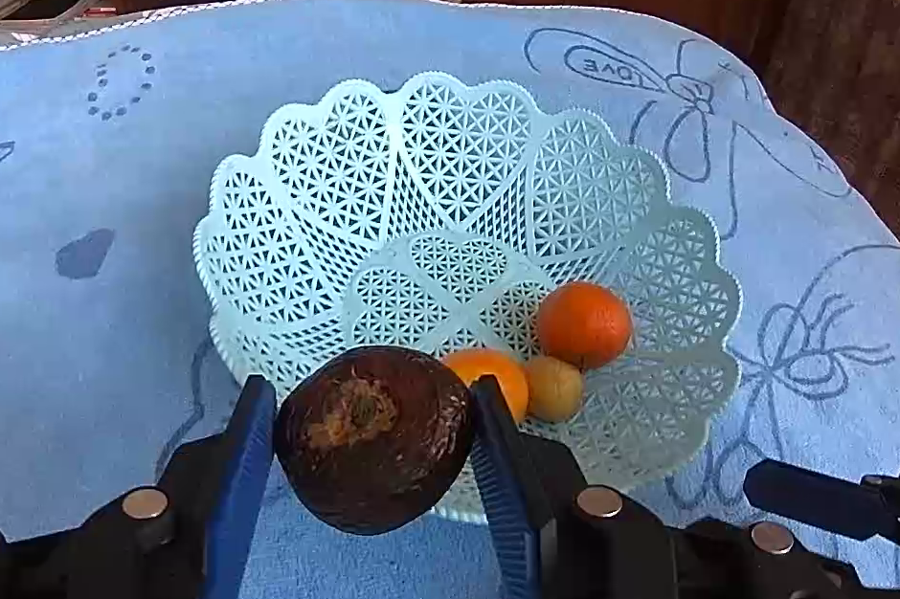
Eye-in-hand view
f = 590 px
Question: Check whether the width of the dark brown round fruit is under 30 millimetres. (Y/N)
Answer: N

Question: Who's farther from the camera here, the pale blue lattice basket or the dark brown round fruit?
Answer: pale blue lattice basket

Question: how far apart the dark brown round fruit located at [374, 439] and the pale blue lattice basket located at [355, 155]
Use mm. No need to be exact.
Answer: 192

